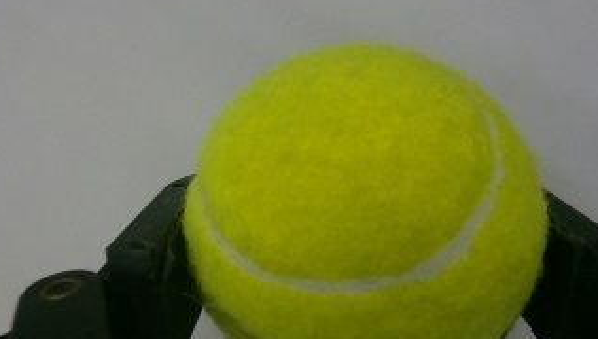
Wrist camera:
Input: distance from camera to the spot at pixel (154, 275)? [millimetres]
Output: 66 mm
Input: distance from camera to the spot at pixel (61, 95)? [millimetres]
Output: 161 mm
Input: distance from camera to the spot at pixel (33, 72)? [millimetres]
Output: 166 mm
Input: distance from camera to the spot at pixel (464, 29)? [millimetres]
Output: 151 mm
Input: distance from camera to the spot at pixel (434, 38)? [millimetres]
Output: 151 mm
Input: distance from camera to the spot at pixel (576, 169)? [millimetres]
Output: 131 mm
